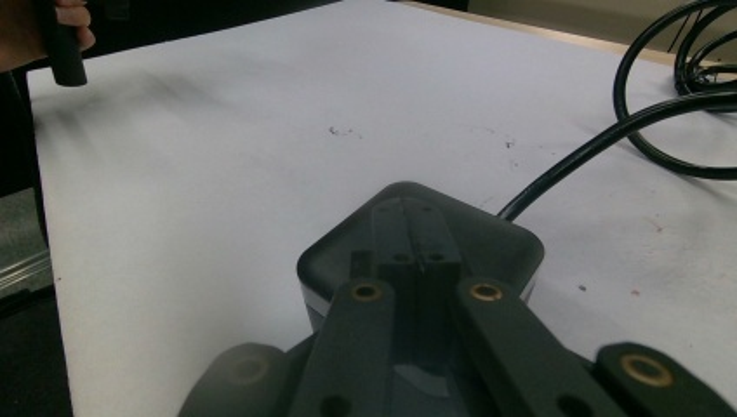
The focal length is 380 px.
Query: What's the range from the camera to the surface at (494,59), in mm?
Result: Approx. 383 mm.
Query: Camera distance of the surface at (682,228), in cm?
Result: Approx. 19.4 cm.
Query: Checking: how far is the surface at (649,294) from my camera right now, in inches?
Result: Approx. 6.5 in.
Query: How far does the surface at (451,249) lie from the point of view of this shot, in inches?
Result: Approx. 3.2 in.
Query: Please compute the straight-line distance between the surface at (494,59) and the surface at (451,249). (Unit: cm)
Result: Approx. 35.8 cm.
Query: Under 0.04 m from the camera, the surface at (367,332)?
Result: No.
